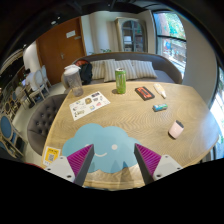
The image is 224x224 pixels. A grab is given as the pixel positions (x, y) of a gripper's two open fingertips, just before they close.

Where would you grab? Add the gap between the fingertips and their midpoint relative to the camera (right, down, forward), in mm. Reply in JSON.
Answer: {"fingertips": [[169, 124], [181, 134]], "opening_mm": 80, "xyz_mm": [285, 81, 306]}

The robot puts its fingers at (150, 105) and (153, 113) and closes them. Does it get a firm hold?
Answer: No

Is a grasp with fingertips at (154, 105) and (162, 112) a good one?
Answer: Yes

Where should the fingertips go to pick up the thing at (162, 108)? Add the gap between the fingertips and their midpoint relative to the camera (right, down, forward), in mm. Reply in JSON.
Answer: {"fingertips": [[160, 103], [165, 112]], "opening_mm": 67, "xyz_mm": [268, -20, 409]}

